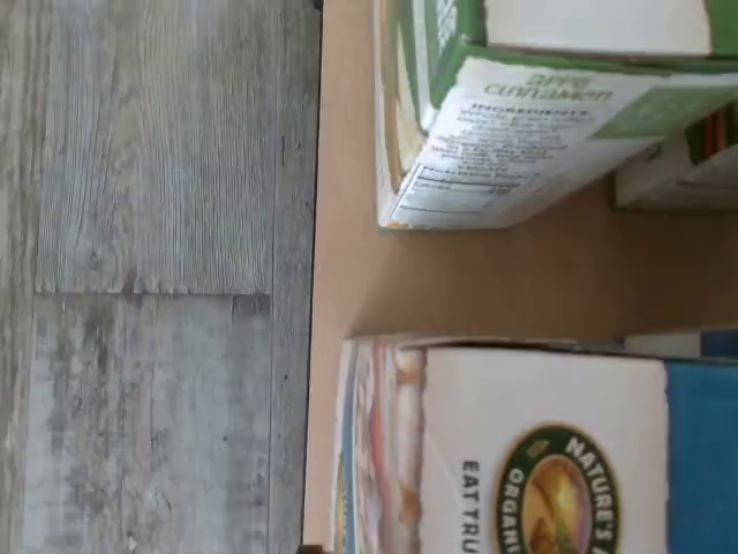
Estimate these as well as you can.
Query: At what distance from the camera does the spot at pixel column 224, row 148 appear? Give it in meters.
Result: Approx. 0.40 meters.
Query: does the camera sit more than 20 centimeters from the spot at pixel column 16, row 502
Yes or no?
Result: Yes.
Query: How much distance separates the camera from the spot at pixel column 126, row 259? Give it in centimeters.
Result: Approx. 40 centimeters.
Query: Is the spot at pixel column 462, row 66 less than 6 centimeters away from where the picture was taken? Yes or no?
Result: No.
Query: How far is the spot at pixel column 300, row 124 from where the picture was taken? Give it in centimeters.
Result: Approx. 41 centimeters.
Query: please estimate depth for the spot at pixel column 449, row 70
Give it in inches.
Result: Approx. 5 inches.
